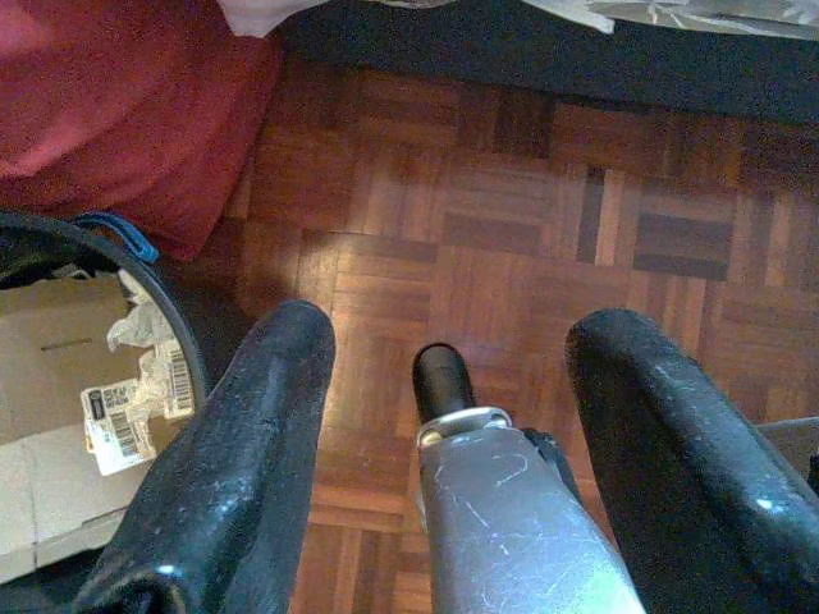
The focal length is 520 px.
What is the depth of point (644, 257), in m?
0.673
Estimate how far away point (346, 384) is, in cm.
68.1
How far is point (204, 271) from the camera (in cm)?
68.9
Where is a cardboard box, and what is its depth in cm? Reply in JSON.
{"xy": [60, 511], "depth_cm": 49.2}
